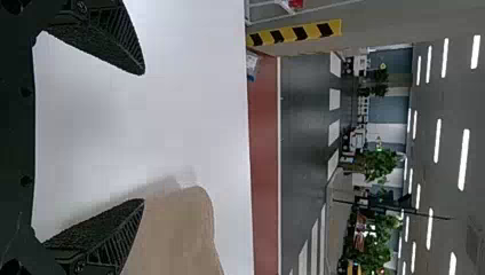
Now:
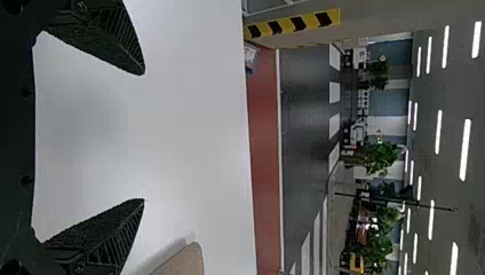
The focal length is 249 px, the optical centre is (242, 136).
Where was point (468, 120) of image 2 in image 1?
[467, 130]
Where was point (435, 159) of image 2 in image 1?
[434, 168]
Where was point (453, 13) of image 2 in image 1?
[453, 27]
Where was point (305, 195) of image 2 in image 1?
[304, 201]
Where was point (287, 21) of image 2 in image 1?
[289, 30]
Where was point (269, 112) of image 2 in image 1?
[269, 119]
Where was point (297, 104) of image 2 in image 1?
[298, 111]
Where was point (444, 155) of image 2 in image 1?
[443, 164]
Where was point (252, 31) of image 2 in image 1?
[254, 39]
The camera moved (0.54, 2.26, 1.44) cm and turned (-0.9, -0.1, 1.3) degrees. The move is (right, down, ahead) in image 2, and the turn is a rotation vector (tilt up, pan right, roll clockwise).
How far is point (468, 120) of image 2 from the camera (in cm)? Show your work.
Same point in image 1: (467, 130)
Lens distortion: small
Corrected for the turn = (467, 130) rotated by (0.9, 0.1, -1.3) degrees = (468, 121)
Shift in y = 121 - 120 = 1 px, too small to triangulate
Depth by eye ≈ 484.5 cm
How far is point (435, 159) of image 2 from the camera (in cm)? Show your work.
Same point in image 1: (434, 168)
Lens distortion: small
Corrected for the turn = (434, 168) rotated by (0.9, 0.1, -1.3) degrees = (435, 160)
Shift in y = 160 - 159 = 1 px, too small to triangulate
Depth by eye ≈ 714.8 cm
